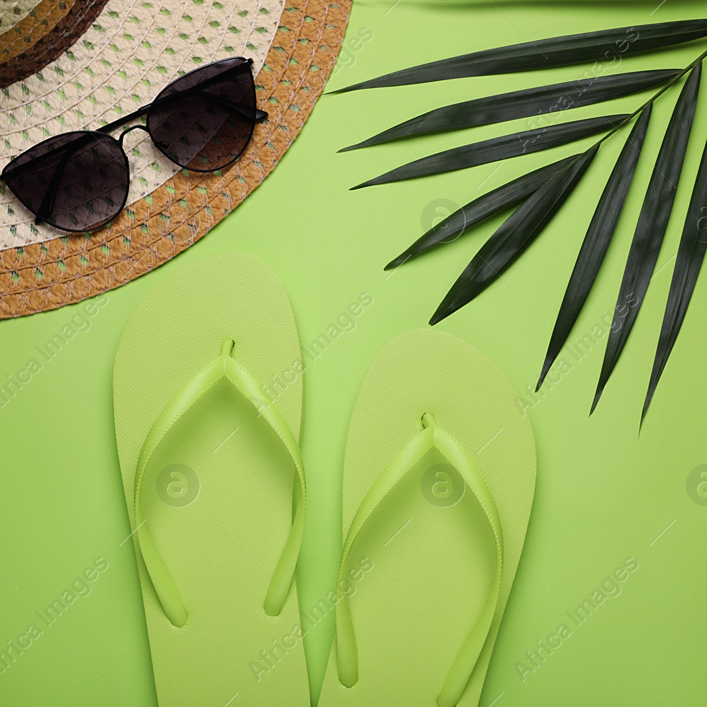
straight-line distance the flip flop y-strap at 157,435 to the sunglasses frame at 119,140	0.154 m
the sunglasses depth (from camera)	0.353 m
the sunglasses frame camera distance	0.351 m
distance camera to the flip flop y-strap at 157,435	0.337 m
